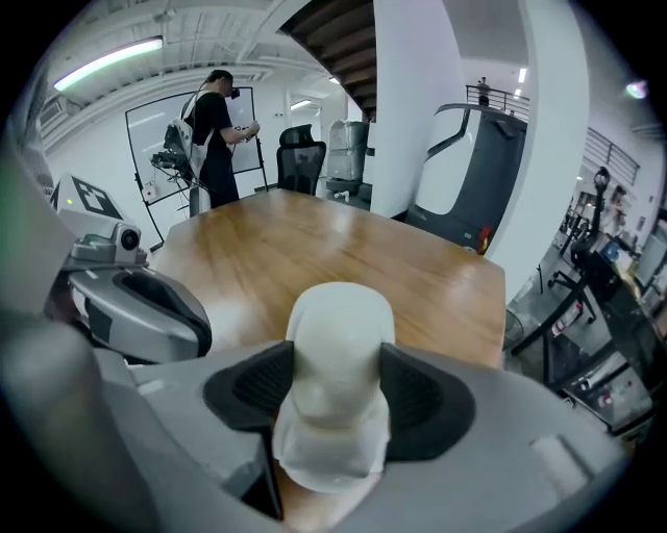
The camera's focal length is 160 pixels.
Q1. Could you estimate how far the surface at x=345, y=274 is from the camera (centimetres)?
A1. About 25.6 cm

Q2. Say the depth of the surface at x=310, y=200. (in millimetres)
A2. About 580 mm

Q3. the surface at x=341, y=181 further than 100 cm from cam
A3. Yes

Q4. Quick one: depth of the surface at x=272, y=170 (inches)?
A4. About 110.7 in

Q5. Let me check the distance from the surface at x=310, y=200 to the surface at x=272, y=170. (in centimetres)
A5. About 304.9 cm

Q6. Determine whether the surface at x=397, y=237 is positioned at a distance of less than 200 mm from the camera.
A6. No

